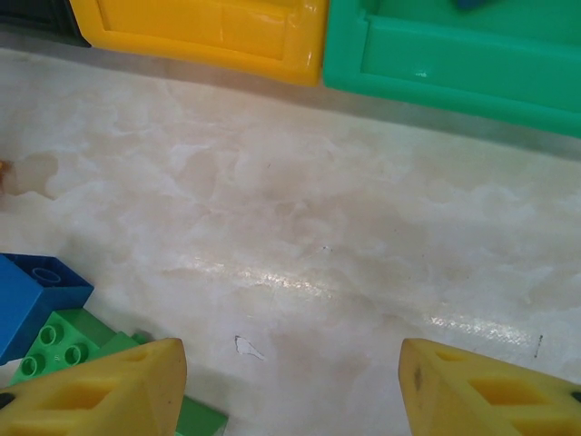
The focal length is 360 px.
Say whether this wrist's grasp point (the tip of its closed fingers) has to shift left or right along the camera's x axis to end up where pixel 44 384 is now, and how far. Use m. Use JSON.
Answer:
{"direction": "left", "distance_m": 0.047}

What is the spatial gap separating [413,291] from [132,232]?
0.469 ft

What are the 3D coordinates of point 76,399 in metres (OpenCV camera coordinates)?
(-0.043, 0.035, 0.070)

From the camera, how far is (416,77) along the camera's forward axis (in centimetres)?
13.5

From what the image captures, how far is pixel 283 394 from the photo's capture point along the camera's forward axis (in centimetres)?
16.0

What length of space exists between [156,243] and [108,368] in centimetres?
11.6

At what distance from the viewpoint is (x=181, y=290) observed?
0.580 ft

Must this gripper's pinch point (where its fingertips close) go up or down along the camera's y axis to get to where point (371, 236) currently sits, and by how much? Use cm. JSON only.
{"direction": "up", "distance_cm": 2.9}

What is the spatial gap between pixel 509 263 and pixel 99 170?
0.210 m

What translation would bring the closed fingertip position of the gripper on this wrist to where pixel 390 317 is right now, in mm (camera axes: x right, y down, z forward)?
(43, 7, 64)

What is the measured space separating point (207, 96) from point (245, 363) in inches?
5.44

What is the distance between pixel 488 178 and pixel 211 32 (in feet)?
0.452

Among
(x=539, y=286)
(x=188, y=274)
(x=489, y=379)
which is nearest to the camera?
(x=489, y=379)

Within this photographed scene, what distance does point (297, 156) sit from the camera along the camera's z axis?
0.177m

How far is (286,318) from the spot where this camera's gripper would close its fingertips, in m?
0.073

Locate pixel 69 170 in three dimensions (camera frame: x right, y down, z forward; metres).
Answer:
(-0.125, -0.029, 0.201)

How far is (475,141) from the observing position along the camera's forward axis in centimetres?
16.3

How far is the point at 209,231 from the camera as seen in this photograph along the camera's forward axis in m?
0.179

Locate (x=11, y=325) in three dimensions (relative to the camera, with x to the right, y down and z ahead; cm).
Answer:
(-12.2, 4.5, 15.4)

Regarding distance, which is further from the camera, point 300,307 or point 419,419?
point 300,307

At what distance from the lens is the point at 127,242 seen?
18.7 cm

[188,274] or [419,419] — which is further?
[188,274]

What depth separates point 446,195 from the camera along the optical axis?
161 millimetres

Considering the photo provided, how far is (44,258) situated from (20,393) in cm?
14.6

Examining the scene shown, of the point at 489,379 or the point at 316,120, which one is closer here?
the point at 489,379

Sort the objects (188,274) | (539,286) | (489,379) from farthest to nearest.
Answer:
1. (188,274)
2. (539,286)
3. (489,379)

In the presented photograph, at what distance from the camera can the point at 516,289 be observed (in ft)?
0.491
